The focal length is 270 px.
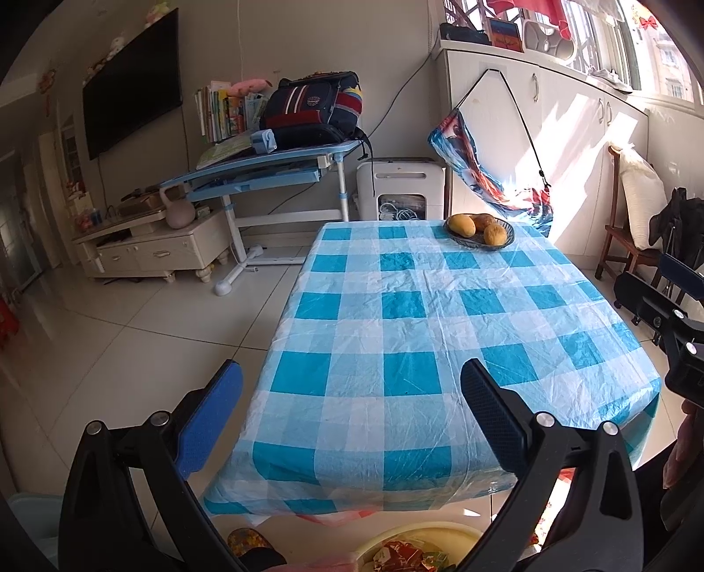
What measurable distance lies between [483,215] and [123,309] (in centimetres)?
173.6

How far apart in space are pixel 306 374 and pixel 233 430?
0.549 metres

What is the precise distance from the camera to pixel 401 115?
3.430 ft

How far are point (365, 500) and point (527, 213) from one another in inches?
44.26

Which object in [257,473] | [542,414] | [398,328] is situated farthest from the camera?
[398,328]

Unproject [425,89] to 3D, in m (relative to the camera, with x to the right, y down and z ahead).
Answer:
(0.338, -0.882, 0.952)

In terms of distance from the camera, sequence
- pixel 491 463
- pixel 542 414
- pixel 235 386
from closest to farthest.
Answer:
1. pixel 542 414
2. pixel 235 386
3. pixel 491 463

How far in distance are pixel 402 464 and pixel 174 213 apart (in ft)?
4.546

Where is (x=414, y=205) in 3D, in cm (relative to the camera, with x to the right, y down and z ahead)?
(26.6, -33.3, 107.3)

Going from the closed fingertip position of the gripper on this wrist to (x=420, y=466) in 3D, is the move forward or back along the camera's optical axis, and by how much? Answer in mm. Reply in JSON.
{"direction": "forward", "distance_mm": 42}

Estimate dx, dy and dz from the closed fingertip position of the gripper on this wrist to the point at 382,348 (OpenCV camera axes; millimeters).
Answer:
(34, 33, 155)

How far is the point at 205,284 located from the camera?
1.275 m

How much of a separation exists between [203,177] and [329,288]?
887 millimetres

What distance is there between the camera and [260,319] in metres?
1.019

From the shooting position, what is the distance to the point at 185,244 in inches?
45.02

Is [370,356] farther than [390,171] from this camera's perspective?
No

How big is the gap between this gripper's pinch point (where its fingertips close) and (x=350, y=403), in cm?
12.3

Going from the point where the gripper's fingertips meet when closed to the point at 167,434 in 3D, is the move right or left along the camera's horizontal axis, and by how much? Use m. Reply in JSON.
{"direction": "left", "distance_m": 0.056}

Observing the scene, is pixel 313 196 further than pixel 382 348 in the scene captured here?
Yes

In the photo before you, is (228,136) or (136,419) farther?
(228,136)

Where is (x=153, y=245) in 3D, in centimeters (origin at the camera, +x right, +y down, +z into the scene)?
(-107.4, -22.1, 118.3)

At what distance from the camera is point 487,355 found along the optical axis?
258 millimetres

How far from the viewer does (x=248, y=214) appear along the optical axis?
140.3cm

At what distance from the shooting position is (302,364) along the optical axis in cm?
27.4

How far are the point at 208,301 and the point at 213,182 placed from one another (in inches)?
21.47

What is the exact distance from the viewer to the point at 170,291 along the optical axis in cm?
125.5

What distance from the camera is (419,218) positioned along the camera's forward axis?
1.103 meters
